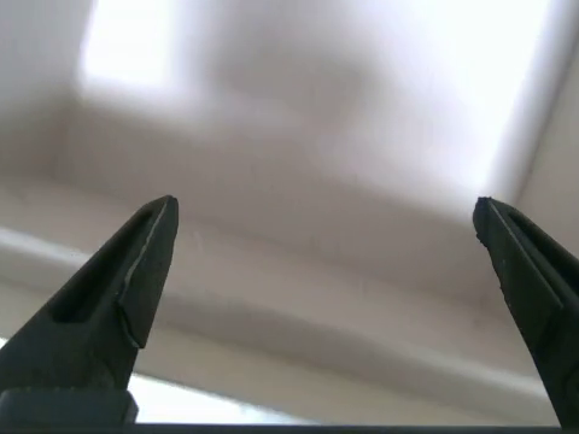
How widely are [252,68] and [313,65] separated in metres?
0.043

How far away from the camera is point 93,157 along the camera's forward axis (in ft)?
0.923

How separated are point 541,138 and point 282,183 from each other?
0.189 meters

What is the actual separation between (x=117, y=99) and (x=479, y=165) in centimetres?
26.5

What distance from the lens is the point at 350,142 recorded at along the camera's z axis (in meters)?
0.285

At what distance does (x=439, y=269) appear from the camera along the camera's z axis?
11.55 inches

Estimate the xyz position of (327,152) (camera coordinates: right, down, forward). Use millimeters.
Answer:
(28, -47, 285)

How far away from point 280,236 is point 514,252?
193mm

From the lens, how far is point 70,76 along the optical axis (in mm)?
264

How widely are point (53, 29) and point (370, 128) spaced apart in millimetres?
211

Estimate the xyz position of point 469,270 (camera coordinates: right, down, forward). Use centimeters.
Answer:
(13.6, 4.0, 29.3)

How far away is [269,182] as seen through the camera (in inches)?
11.27

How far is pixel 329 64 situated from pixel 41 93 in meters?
0.188

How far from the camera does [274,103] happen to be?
28.2cm

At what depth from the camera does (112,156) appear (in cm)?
28.2

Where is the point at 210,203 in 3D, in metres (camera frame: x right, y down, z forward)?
(-0.057, -0.010, 0.287)

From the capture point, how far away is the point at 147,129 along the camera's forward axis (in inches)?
11.04

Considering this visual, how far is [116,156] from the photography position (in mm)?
282
